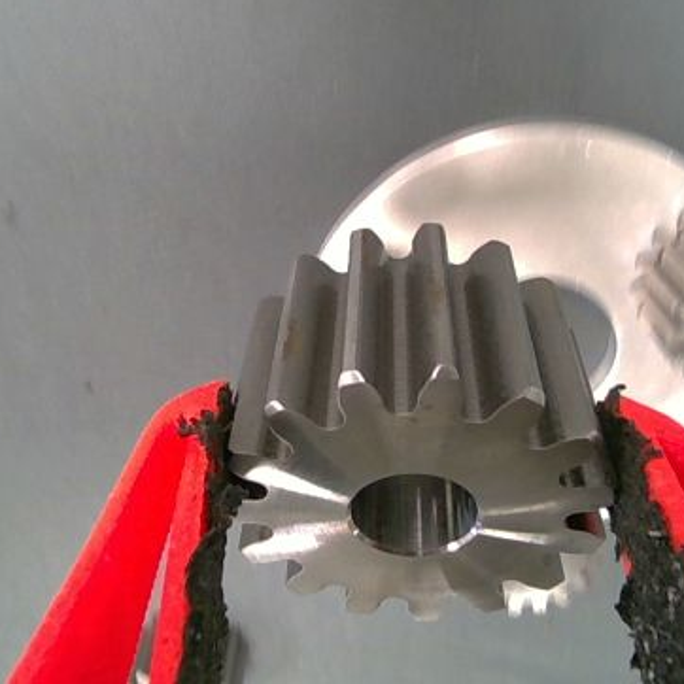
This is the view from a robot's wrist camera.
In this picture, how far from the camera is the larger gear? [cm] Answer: 8.2
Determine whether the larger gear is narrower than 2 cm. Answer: no
